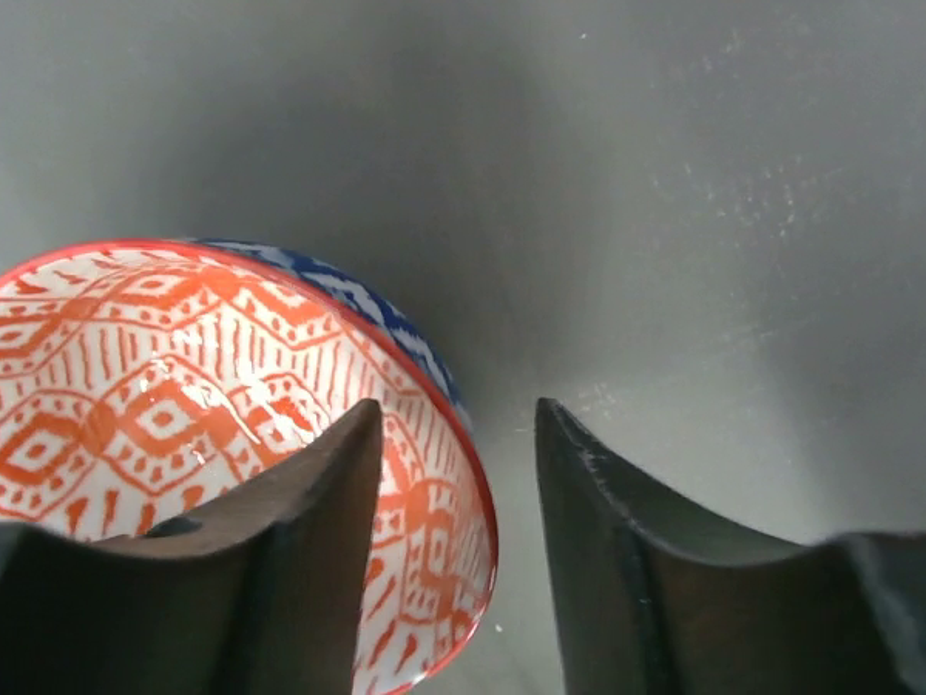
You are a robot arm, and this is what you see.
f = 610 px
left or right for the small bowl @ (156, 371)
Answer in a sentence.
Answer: The small bowl @ (156, 371) is positioned to the gripper's left.
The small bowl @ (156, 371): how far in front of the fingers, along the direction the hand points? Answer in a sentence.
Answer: Looking down the gripper's axis, the fingertips are behind the small bowl @ (156, 371) by 1.1 centimetres.
